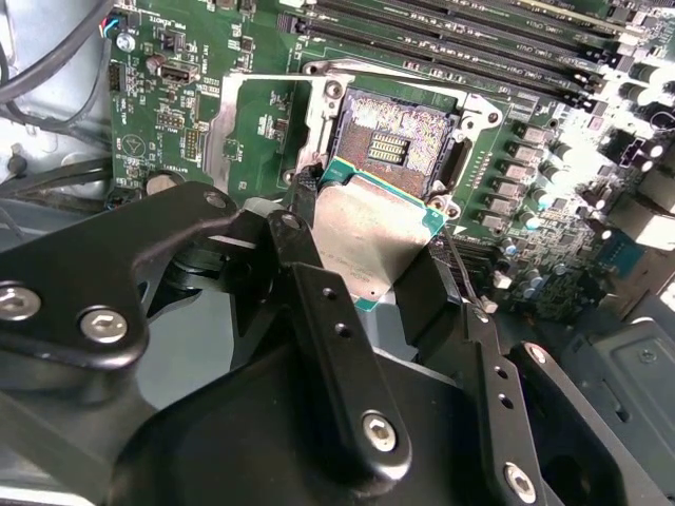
Query: Need depth of the point at (636, 263) from the camera. (Unit: millimeters) Number only.
Result: 244
Query: From the camera's point of view, which is nearer: the point at (353, 143) or the point at (586, 236)?
Result: point at (353, 143)
Query: For this image, determine the depth of the point at (670, 399). (Unit: millimeters) Number only.
Result: 193
Query: Depth estimate for the point at (598, 39), please. (Unit: millimeters) Number only.
Result: 189
Query: For this image, determine the depth of the point at (443, 205). (Unit: millimeters) Number only.
Result: 233
Query: How far is the point at (360, 264) from where the picture was taken? (Unit: millimeters) Number only.
Result: 148
